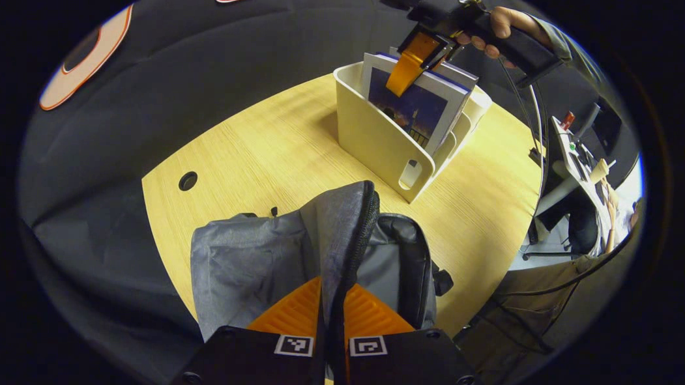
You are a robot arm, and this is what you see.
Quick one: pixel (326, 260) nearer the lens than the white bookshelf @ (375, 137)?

yes

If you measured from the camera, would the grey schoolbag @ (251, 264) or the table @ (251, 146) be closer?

the grey schoolbag

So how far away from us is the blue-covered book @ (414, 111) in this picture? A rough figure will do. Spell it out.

twenty-seven centimetres

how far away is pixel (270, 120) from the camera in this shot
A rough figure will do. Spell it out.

forty-nine centimetres

